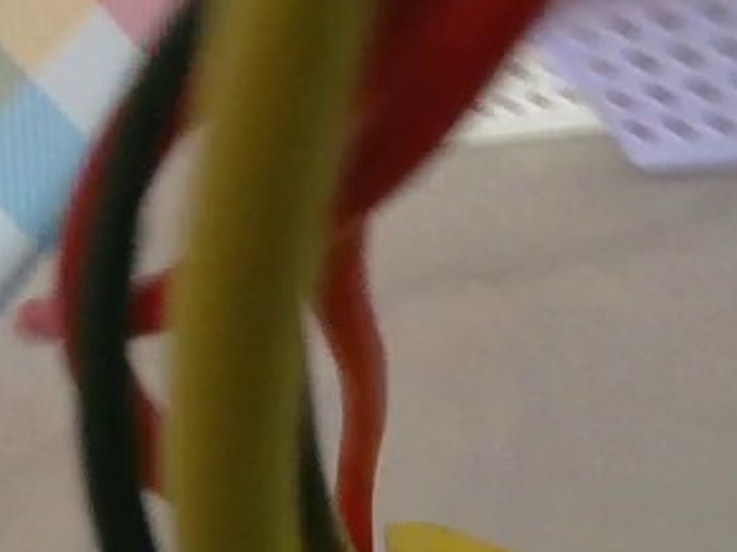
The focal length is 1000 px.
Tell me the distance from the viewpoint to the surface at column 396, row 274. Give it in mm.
It's roughly 414 mm from the lens.

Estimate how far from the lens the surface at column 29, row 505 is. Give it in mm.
It's roughly 450 mm from the lens.

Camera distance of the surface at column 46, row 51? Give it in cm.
It's roughly 70.9 cm from the lens.

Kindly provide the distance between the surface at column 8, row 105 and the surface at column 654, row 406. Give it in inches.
Close to 21.2 in.

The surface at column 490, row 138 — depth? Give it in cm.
The camera is 43.3 cm from the surface at column 490, row 138.

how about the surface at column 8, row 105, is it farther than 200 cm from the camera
no

